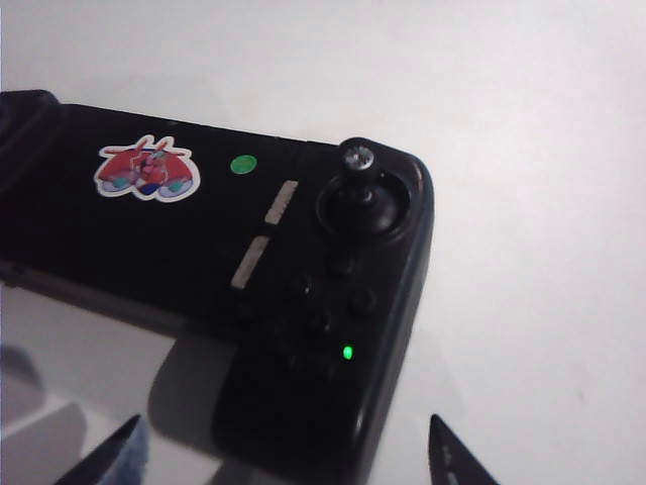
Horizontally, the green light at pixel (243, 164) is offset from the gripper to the left.
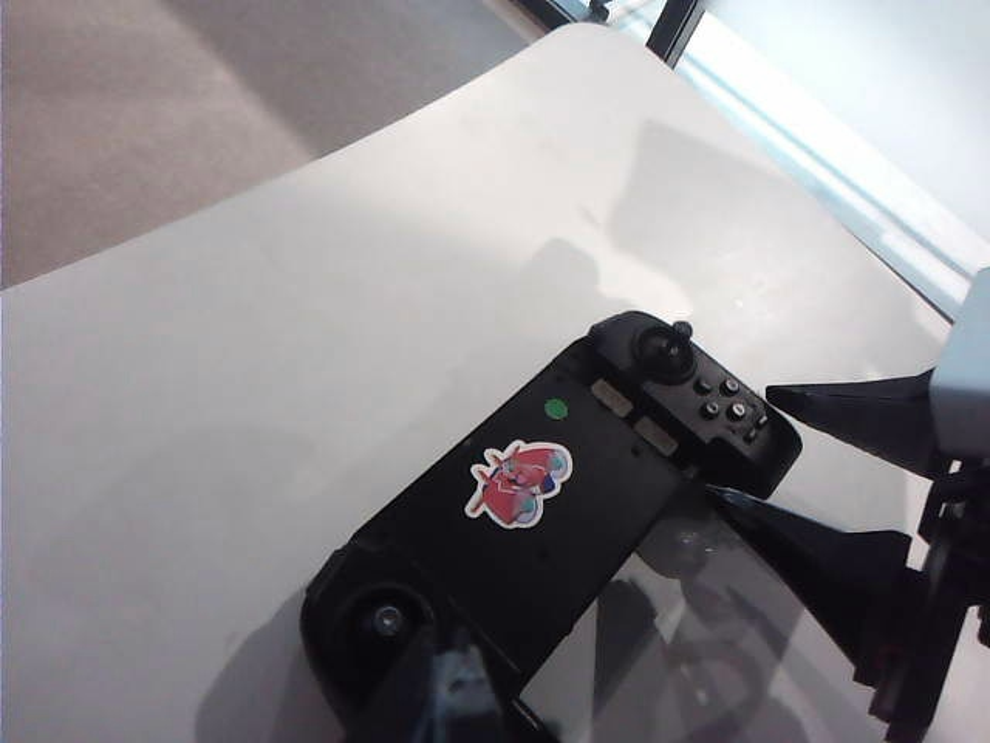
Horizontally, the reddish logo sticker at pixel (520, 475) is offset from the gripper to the right.
